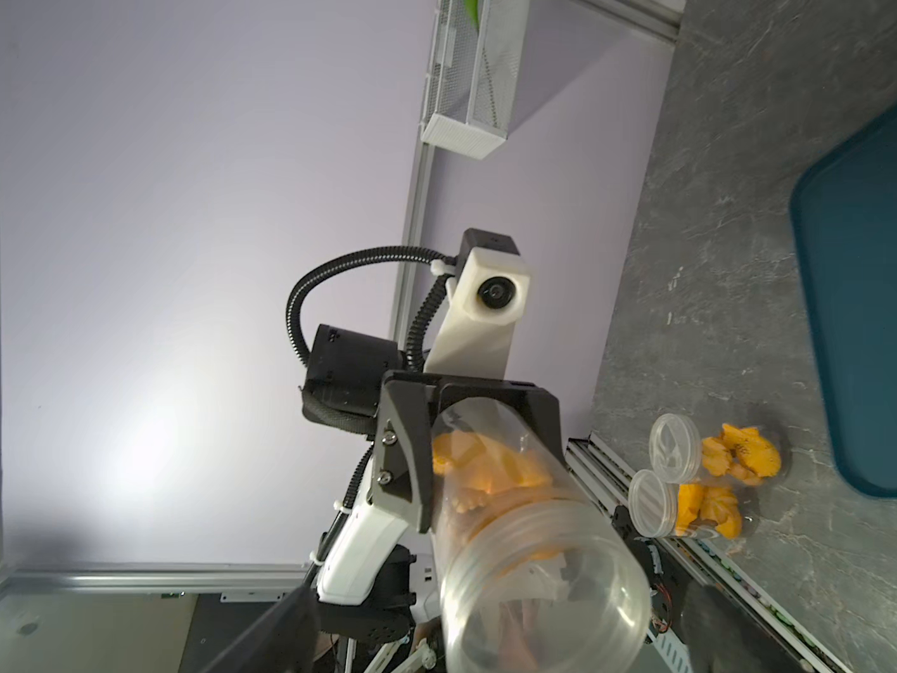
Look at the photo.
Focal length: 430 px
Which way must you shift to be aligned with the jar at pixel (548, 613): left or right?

Right.

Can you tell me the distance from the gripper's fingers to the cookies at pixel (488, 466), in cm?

7.5 cm.

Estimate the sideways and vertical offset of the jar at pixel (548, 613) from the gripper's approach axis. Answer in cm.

Right 1.3 cm, then down 2.7 cm.

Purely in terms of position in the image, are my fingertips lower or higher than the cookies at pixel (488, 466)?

Lower.

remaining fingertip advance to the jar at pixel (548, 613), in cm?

2.0 cm.

